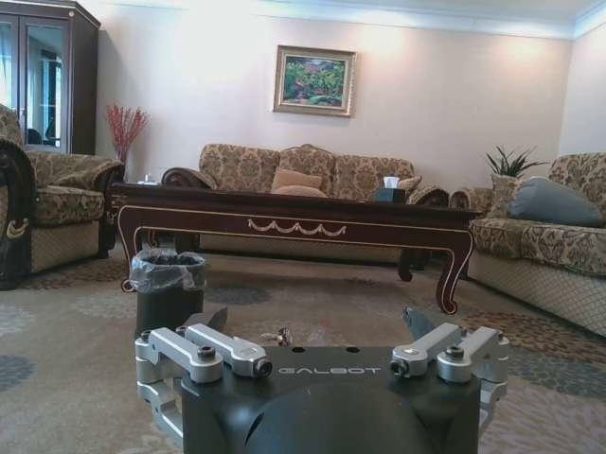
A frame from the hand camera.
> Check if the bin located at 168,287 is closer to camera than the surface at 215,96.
yep
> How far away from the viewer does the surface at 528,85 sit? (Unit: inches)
150.4 inches
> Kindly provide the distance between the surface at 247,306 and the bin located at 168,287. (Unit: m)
0.566 metres
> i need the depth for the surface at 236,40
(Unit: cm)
375.4 centimetres
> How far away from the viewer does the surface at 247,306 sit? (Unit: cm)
167.9 centimetres
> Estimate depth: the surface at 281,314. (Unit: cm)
160.5 centimetres
